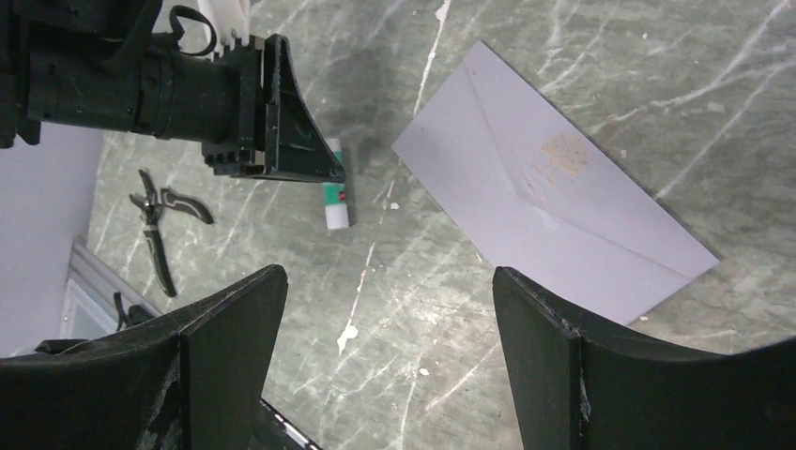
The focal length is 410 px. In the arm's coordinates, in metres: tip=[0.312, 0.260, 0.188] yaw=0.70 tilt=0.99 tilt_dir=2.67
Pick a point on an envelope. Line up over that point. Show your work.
Envelope: pixel (557, 216)
Where the gripper would land: (520, 249)
Error right in the image: about 0.026 m
Error up in the image: about 0.024 m
Image right, in the arm's axes = (cos(yaw), sin(yaw)) = (cos(0.70), sin(0.70)) = (0.765, 0.644)
Image up, in the arm's axes = (-sin(yaw), cos(yaw)) = (-0.644, 0.765)
Move = error right * image right + error up * image up = 0.026 * (0.765, 0.644) + 0.024 * (-0.644, 0.765) = (0.004, 0.035) m
Target = tip + move = (0.312, 0.260) + (0.004, 0.035) = (0.316, 0.295) m
Length of the move = sqrt(0.004^2 + 0.035^2) = 0.035 m
Lined up before moving (within 0.02 m)? 0.035 >= 0.02, so no
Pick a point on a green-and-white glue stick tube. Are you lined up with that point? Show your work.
Green-and-white glue stick tube: pixel (335, 205)
Where the gripper would land: (520, 249)
Error right in the image: about -0.158 m
Error up in the image: about 0.035 m
Image right, in the arm's axes = (cos(yaw), sin(yaw)) = (cos(0.70), sin(0.70)) = (0.765, 0.644)
Image up, in the arm's axes = (-sin(yaw), cos(yaw)) = (-0.644, 0.765)
Move = error right * image right + error up * image up = -0.158 * (0.765, 0.644) + 0.035 * (-0.644, 0.765) = (-0.143, -0.075) m
Target = tip + move = (0.312, 0.260) + (-0.143, -0.075) = (0.169, 0.185) m
Length of the move = sqrt((-0.143)^2 + (-0.075)^2) = 0.161 m
Lined up (within 0.02 m)? 0.161 >= 0.02, so no
